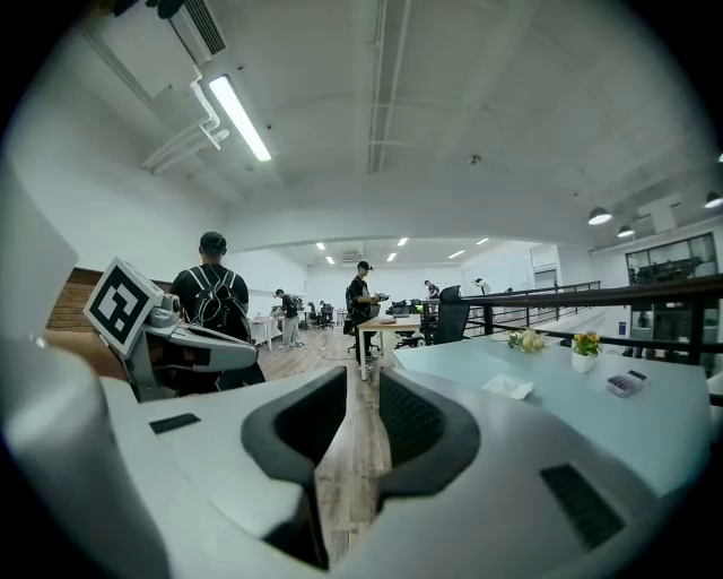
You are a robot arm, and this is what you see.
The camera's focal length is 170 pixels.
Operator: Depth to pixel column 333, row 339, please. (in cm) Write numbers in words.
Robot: four hundred forty-seven centimetres
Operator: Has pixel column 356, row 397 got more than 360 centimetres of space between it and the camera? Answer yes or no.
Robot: no
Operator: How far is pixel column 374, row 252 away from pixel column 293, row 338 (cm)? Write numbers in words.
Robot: three hundred forty-nine centimetres
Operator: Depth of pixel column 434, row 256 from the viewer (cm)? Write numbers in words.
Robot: five hundred twenty-four centimetres
